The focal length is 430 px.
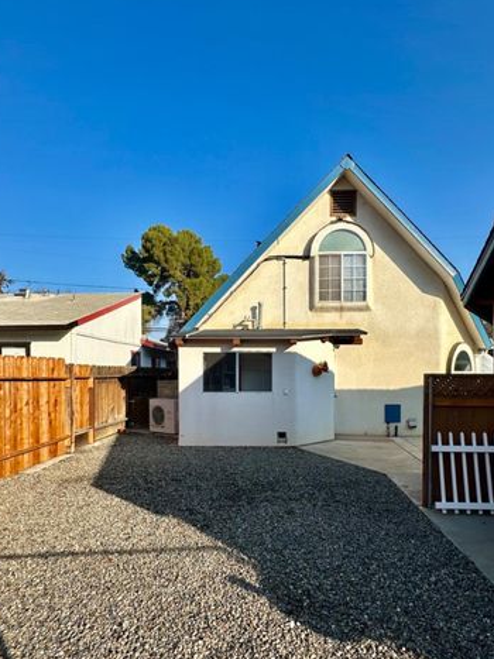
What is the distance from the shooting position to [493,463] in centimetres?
593

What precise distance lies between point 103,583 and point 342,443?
9035mm

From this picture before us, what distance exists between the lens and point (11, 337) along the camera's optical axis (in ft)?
48.6

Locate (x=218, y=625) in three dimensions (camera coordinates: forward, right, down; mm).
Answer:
(2979, -216, 2183)

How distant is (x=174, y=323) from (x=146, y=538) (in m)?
28.4

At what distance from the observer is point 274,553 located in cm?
432

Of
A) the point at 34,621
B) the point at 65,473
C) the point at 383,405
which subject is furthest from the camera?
the point at 383,405

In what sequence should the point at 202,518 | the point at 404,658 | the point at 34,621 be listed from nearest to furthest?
the point at 404,658
the point at 34,621
the point at 202,518

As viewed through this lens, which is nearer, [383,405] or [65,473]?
[65,473]

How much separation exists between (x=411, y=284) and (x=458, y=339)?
2435 mm

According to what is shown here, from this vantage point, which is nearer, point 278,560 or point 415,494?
point 278,560

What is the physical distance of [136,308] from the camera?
20474mm

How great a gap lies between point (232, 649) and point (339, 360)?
37.3 ft

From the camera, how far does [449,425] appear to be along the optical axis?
20.2 feet

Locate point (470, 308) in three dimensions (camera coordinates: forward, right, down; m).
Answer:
(9.26, 4.89, -0.45)

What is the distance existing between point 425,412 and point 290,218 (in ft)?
30.3

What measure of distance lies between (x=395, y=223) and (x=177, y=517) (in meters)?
11.3

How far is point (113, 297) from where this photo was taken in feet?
63.3

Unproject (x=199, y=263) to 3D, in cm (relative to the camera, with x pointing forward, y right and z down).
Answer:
(3139, -326, -454)

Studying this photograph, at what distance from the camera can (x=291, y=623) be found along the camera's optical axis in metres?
2.99

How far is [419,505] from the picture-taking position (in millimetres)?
6010

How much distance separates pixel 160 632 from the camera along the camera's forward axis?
115 inches
